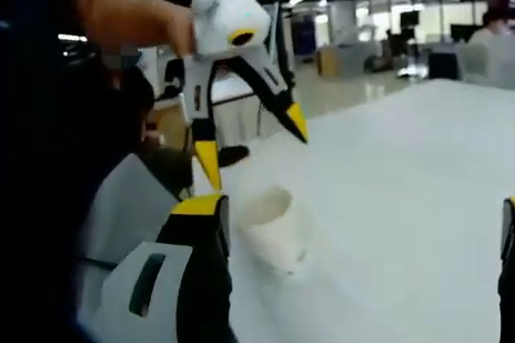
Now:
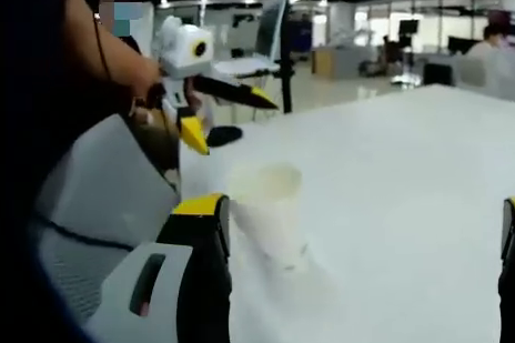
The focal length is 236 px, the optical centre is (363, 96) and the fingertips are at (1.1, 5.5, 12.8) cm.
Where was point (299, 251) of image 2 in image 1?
[296, 259]
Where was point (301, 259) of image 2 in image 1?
[300, 264]
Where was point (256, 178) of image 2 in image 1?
[256, 202]
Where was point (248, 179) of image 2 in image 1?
[252, 200]
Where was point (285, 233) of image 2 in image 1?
[282, 245]
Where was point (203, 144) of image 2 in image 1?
[215, 166]
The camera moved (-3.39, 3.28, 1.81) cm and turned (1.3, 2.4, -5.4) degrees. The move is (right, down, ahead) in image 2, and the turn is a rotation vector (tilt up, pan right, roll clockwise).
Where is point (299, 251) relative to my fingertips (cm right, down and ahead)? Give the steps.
In image 1: (296, 259)
Lens distortion: too large to triangulate
Depth by eye ≈ 17.8 cm
Right of the camera ≈ -5.9 cm
Down from the camera ≈ 14.4 cm
Offset = (right, down, depth) - fingertips = (-5.9, 14.4, 17.8) - (1.1, 5.5, 12.8) = (-7.0, 8.9, 5.0) cm
Between the fingers? no
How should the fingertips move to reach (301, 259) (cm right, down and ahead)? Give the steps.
In image 1: (300, 264)
Lens distortion: too large to triangulate
Depth by eye ≈ 18.4 cm
Right of the camera ≈ -6.0 cm
Down from the camera ≈ 15.9 cm
Offset = (right, down, depth) - fingertips = (-6.0, 15.9, 18.4) - (1.1, 5.5, 12.8) = (-7.1, 10.4, 5.6) cm
Between the fingers? no
